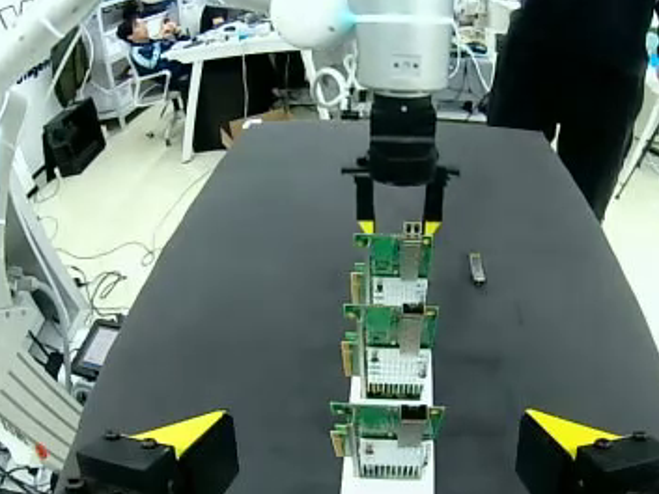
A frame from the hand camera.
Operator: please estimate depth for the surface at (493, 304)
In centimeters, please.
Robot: 42.6cm.
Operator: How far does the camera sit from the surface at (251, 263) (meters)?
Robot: 0.529m.
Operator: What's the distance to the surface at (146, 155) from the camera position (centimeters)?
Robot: 273.2cm.
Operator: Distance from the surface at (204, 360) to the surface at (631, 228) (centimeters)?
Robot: 216.4cm.
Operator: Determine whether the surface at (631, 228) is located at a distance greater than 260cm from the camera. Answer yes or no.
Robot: No.
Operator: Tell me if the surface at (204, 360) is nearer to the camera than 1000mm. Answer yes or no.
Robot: Yes.
